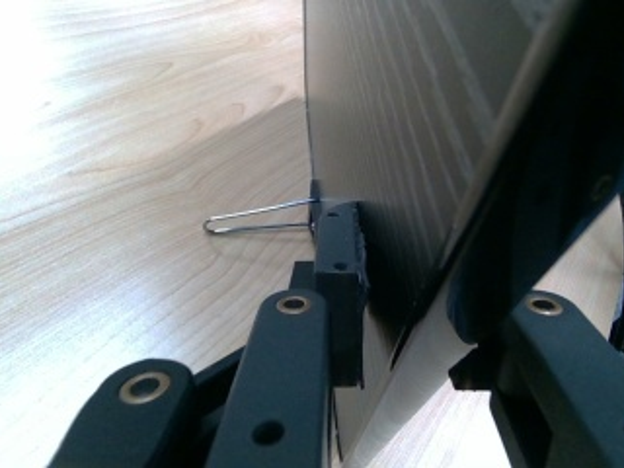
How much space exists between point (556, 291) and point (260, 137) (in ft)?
0.91

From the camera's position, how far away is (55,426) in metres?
0.20

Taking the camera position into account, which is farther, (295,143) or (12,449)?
(295,143)

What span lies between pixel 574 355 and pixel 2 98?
337 millimetres

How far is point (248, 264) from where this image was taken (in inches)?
10.57

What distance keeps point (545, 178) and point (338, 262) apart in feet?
0.17

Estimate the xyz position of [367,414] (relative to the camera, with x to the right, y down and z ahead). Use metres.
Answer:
(0.015, 0.049, 0.115)

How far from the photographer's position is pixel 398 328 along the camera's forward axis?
0.254ft

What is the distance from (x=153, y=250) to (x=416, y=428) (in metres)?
0.18

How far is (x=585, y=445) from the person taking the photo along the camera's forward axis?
49 millimetres

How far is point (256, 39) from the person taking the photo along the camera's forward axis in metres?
0.41

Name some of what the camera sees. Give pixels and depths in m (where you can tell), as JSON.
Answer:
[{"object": "binder clip", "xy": [314, 207]}, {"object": "board", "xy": [394, 127], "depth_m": 0.078}, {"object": "table", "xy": [82, 195], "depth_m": 0.261}]

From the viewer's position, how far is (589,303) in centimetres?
35.0

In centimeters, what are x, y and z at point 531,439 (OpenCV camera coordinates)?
(3.6, 3.4, 6.6)

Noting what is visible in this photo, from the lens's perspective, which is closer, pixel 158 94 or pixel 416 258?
pixel 416 258

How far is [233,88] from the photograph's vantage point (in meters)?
0.36

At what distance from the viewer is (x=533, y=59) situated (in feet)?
0.12
